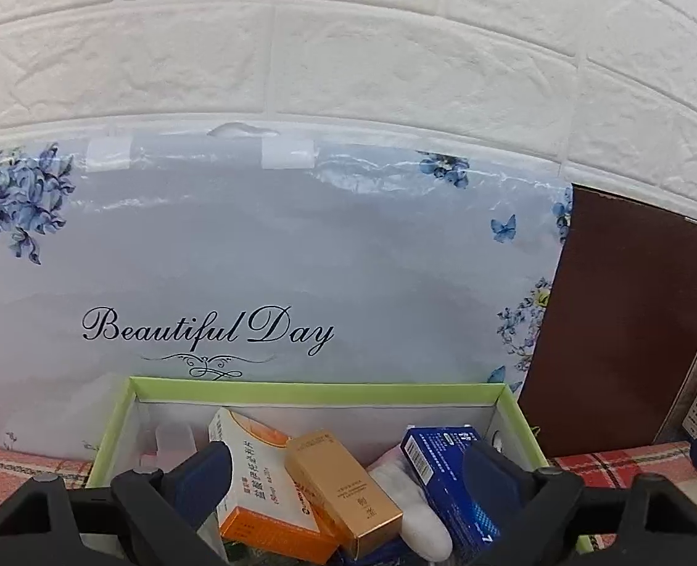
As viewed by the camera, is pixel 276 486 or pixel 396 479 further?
pixel 396 479

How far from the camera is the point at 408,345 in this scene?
30.6 centimetres

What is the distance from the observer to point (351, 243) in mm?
273

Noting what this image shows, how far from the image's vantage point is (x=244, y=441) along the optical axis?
0.27 m

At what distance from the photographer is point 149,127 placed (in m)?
0.25

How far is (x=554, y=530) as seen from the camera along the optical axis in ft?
0.22

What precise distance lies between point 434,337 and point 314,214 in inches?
4.61

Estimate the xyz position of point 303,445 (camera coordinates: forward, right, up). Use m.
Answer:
(0.261, -0.027, -0.097)

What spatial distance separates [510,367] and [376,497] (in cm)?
15.4

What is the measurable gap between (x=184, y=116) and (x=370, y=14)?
0.411 ft

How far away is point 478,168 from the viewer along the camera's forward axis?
267 mm

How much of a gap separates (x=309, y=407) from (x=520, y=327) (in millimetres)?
161

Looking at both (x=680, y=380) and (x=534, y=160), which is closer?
(x=534, y=160)

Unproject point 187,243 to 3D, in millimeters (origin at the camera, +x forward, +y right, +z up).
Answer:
(260, -95, 25)

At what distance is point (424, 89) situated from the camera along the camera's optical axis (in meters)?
0.26

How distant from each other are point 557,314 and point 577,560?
0.932ft

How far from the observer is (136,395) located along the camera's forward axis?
291mm

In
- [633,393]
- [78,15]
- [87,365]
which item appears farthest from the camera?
[633,393]

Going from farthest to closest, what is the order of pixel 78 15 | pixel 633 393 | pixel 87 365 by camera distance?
pixel 633 393 > pixel 87 365 > pixel 78 15

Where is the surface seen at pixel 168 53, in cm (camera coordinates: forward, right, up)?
(23.4, -10.5, 14.0)

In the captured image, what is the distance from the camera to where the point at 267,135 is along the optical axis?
253mm

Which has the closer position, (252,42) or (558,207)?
(252,42)

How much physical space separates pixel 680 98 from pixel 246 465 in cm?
41.2
